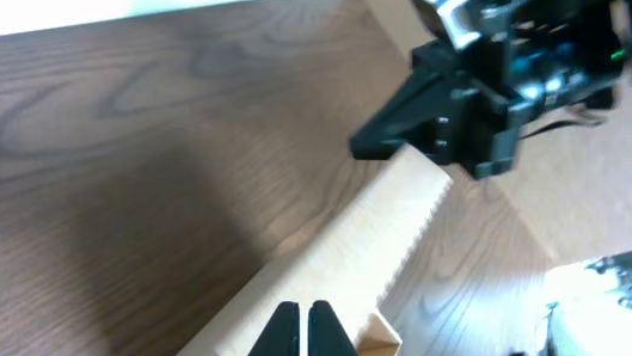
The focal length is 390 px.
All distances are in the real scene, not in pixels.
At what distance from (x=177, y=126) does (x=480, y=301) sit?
0.57 m

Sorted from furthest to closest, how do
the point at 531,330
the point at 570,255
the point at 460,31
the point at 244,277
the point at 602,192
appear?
the point at 570,255 → the point at 602,192 → the point at 531,330 → the point at 244,277 → the point at 460,31

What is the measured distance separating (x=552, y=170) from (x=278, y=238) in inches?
25.34

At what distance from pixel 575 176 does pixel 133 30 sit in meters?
0.83

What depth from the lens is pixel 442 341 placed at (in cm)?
56.4

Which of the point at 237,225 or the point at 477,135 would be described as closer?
the point at 477,135

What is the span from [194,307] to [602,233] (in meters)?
0.84

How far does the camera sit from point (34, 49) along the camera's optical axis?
1.233 feet

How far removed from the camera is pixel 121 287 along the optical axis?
333 mm

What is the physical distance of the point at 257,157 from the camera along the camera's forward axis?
0.50 meters

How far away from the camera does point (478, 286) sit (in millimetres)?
685

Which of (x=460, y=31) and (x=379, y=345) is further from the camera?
(x=379, y=345)

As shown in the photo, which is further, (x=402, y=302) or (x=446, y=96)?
(x=402, y=302)

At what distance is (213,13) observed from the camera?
0.56 meters

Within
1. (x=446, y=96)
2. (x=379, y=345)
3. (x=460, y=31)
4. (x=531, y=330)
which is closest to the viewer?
(x=460, y=31)

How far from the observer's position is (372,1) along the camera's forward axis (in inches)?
34.95

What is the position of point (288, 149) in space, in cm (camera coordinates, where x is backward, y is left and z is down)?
(-53.9, 3.9, -3.9)

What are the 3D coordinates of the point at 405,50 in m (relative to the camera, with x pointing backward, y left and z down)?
(-0.897, -0.203, -0.290)

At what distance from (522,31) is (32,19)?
0.44 meters

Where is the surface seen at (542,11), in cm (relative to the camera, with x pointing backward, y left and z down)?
(-26.6, -15.2, -11.2)

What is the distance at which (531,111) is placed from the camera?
0.26 metres

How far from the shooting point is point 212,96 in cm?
49.5

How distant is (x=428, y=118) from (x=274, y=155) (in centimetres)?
28.6
